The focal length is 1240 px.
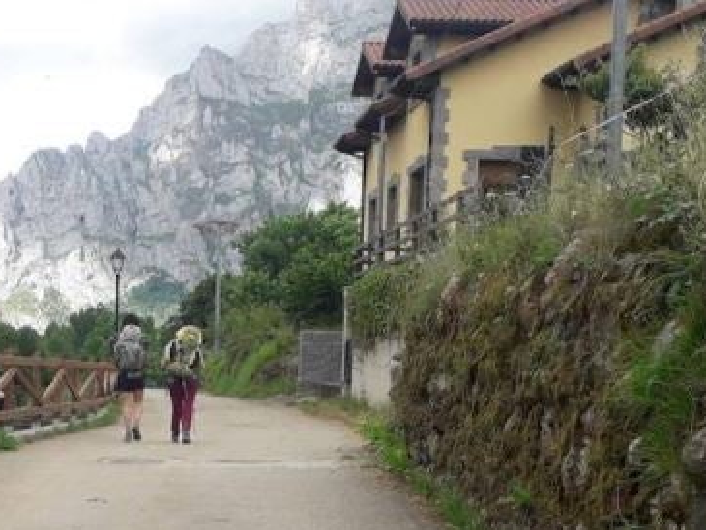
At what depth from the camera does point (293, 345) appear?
125 feet

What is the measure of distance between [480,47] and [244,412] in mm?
9159

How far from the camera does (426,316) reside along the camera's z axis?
12625mm

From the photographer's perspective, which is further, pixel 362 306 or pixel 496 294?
pixel 362 306

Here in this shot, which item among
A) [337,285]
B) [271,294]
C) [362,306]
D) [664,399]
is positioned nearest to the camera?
[664,399]

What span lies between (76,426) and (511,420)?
13580mm

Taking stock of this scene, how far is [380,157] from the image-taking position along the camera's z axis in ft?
114

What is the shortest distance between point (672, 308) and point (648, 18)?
2413cm

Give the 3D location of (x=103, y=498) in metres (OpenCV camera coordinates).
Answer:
(-2.25, 2.11, 10.92)

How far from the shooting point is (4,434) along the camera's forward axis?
53.1 feet

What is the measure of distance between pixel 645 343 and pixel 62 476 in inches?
307

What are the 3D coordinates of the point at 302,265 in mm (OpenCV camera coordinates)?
(-1606, 54, 38800)

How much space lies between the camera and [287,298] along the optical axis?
39.9m

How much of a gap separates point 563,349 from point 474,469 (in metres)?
2.03

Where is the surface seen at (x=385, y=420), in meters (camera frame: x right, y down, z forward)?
(0.42, 2.06, 16.42)

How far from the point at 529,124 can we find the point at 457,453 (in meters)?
18.6

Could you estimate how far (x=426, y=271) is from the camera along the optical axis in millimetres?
13356

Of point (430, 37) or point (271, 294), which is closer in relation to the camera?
point (430, 37)

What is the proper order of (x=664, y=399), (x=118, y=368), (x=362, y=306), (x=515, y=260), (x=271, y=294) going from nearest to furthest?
1. (x=664, y=399)
2. (x=515, y=260)
3. (x=118, y=368)
4. (x=362, y=306)
5. (x=271, y=294)

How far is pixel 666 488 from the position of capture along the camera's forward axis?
5.75 meters

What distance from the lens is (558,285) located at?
8.15 meters

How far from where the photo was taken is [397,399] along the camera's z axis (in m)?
13.7

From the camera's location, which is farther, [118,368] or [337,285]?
[337,285]
